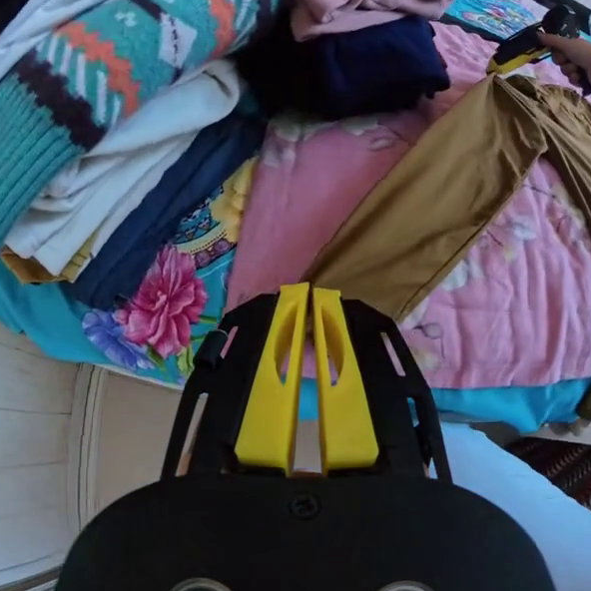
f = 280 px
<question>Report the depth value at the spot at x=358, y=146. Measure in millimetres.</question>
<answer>~291 mm</answer>
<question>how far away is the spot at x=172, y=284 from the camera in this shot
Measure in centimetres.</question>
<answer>~28.2 cm</answer>
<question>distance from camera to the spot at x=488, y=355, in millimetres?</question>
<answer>~223 mm</answer>
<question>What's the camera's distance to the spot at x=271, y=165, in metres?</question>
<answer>~0.294 m</answer>
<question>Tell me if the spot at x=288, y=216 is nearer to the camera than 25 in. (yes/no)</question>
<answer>Yes</answer>
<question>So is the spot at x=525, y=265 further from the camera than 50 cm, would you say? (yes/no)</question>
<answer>No</answer>
